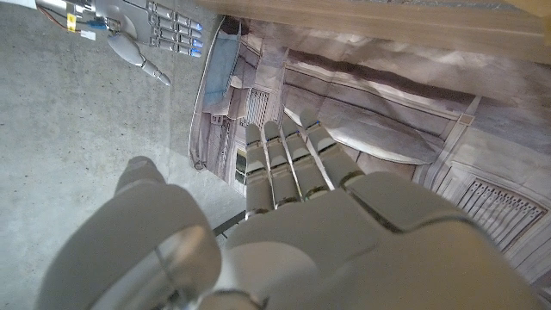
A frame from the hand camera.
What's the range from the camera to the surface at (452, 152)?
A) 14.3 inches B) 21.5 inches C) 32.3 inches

B

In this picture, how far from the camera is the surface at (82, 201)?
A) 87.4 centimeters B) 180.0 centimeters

A

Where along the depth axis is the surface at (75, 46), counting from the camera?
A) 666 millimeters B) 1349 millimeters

A

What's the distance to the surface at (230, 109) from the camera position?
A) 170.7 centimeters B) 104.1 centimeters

B

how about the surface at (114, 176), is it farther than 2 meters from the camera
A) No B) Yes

A

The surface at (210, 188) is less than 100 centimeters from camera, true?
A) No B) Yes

A

